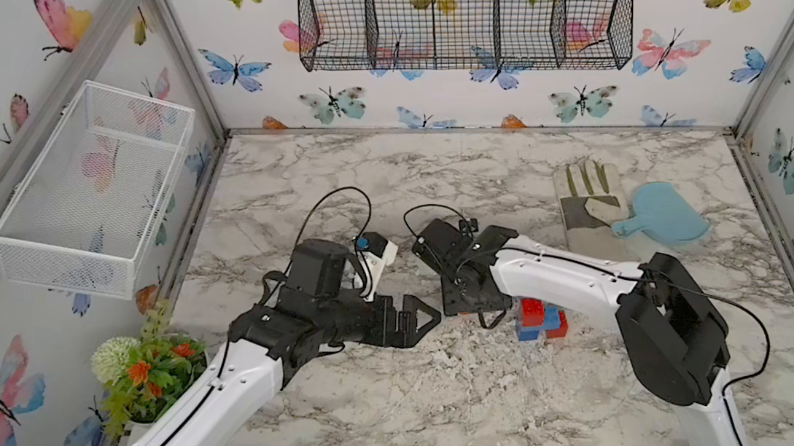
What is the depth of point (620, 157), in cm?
119.3
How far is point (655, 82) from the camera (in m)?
1.17
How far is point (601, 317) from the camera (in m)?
0.57
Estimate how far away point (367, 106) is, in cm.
123.0
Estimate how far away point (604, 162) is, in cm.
117.7
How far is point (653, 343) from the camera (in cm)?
51.5
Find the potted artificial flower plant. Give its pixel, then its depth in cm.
(142, 376), 69.1 cm
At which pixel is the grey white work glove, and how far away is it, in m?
(601, 186), 1.123 m
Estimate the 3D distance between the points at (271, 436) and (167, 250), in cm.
45.5
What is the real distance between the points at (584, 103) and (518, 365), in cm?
60.3
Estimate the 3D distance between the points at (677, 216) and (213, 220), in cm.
91.8
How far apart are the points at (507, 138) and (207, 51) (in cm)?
65.0
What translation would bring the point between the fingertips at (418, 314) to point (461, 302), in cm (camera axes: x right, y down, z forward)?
6.3, -0.8, 4.2
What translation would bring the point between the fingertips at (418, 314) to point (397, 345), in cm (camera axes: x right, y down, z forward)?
-2.1, 1.7, -9.6
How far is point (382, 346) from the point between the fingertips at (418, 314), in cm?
11.2
